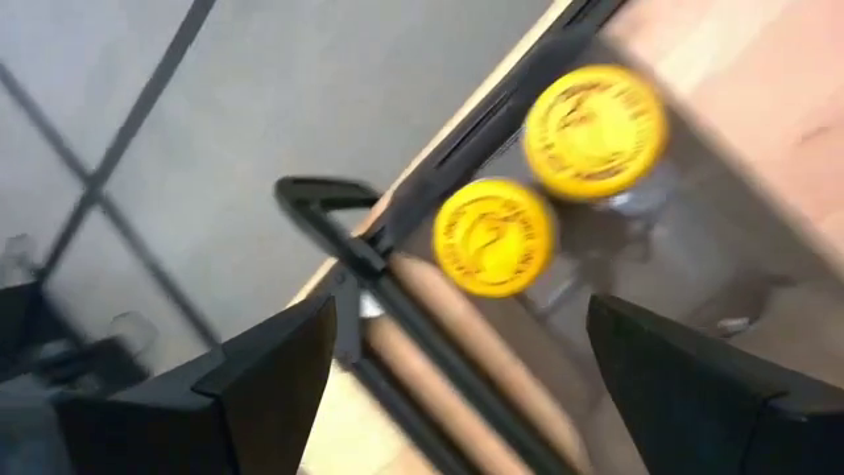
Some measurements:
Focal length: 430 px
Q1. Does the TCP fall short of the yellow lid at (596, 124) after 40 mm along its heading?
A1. Yes

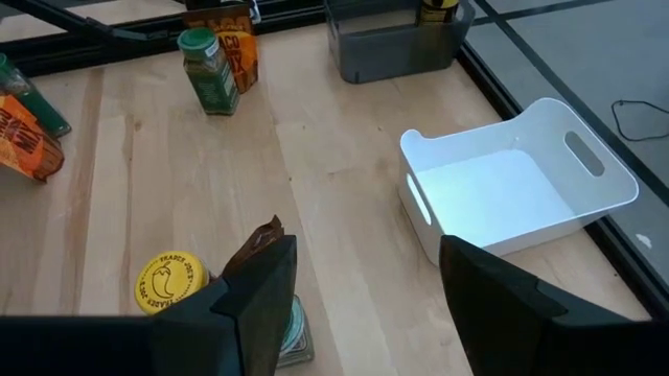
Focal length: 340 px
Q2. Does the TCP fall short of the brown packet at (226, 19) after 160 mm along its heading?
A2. Yes

